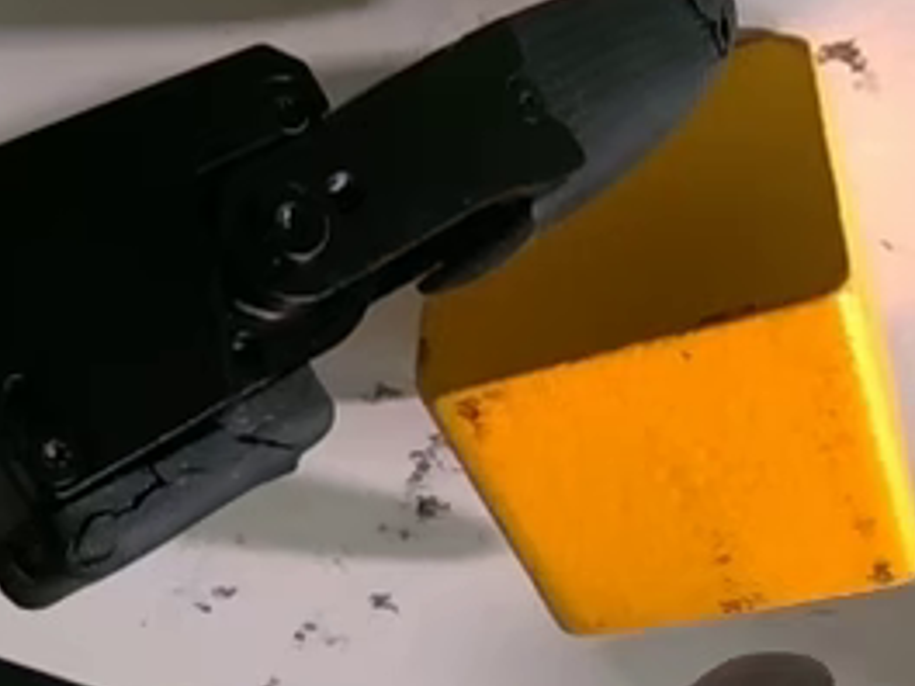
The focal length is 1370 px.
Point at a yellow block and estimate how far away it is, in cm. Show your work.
Pixel: (656, 396)
Edges: (436, 408), (867, 301)
Size in pixels = √((867 - 436)² + (408 - 301)²) = 444 px
Actual size ≈ 4.5 cm
Depth = focal length · actual size / size in pixels = 1370 · 4.5 / 444 = 13.9 cm
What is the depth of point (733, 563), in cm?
16.0
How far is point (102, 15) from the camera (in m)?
0.165
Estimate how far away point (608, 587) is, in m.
0.165
